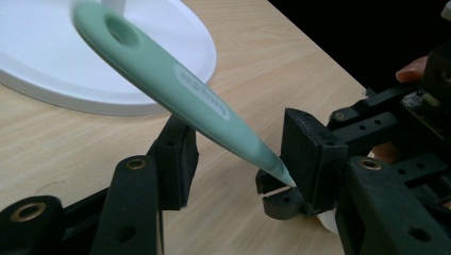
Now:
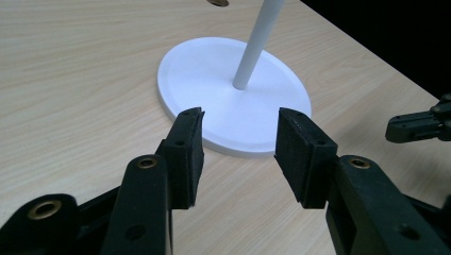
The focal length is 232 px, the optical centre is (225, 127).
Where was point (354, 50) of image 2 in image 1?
[280, 21]
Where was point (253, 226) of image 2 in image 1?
hidden
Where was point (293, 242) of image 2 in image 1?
hidden
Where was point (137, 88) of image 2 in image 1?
out of view
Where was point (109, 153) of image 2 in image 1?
out of view
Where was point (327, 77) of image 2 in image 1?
[245, 37]
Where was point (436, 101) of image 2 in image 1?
[353, 80]
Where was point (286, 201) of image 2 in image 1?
hidden
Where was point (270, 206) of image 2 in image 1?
hidden
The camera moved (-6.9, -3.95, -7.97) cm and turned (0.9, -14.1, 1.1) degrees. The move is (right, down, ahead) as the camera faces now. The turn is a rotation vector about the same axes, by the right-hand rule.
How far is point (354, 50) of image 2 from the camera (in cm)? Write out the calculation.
Same point in image 1: (280, 21)
Lens distortion: small
Without the rotation = (280, 21) rotated by (-0.9, 14.1, -1.1) degrees = (342, 14)
Disparity in y = 14 - 50 = -36 px
Pixels from centre = 14 - 127 = -113 px
Depth = (focal length × move down - pixels from centre × move ahead) / disparity = (232 × (-3.95) - (-113) × (-7.97)) / (-36) = (-916.4 - 900.61) / (-36) = -1817.01 / (-36) = 50.5 cm
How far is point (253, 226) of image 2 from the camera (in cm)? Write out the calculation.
Same point in image 1: hidden, so can't triangulate
Estimated depth ≈ 21.2 cm
